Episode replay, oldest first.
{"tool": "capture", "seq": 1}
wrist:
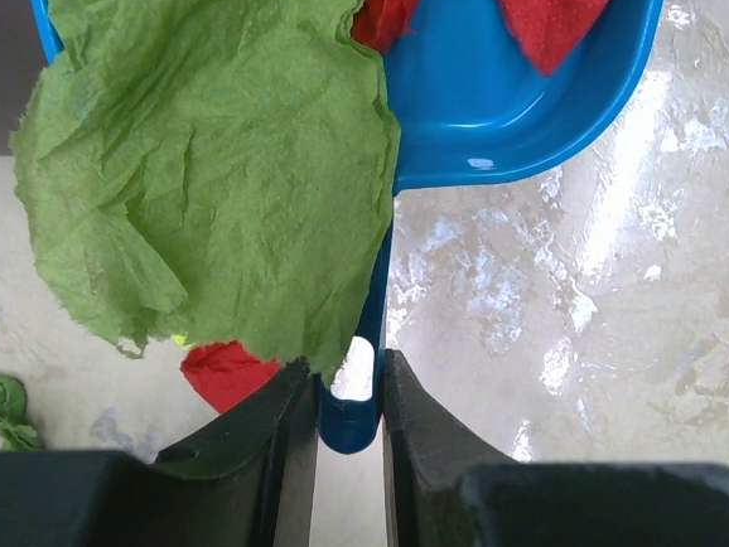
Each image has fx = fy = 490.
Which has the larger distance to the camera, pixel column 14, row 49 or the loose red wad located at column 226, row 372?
loose red wad located at column 226, row 372
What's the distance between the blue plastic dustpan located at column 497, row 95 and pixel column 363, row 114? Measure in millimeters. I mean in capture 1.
41
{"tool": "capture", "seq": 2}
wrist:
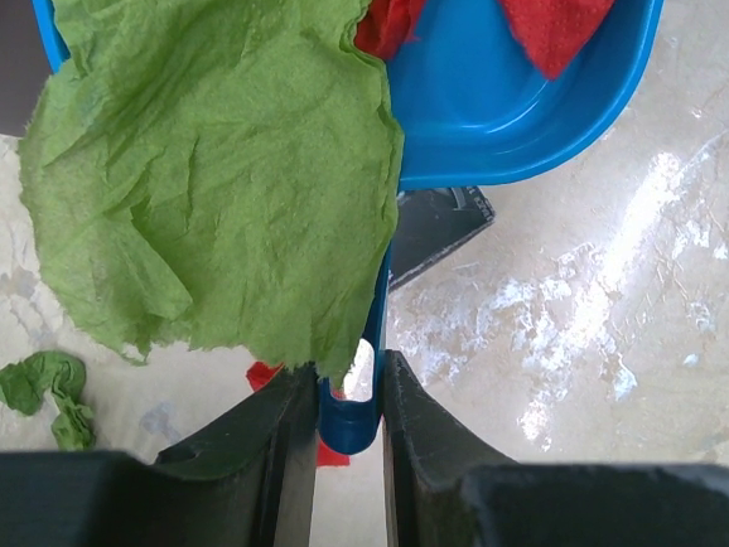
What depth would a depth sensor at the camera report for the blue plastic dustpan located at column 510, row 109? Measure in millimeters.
108
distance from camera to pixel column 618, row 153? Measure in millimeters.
338
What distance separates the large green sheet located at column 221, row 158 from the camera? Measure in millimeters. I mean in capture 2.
84
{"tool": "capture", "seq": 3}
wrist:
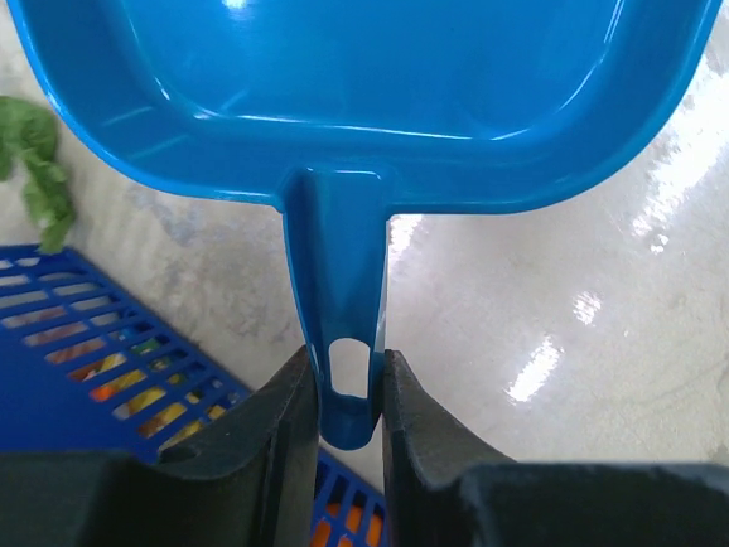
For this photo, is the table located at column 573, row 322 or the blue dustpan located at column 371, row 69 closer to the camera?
blue dustpan
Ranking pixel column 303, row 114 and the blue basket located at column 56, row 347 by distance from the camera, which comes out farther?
blue basket located at column 56, row 347
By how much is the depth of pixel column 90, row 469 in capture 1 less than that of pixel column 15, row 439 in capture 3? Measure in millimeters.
182
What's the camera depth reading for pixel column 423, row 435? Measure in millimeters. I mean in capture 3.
81
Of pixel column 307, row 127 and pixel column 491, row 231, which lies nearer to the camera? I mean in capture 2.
pixel column 307, row 127
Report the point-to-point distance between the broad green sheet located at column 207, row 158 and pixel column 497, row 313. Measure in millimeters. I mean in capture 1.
262
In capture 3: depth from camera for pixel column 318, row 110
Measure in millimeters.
101
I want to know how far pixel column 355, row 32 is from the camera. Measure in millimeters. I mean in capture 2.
86
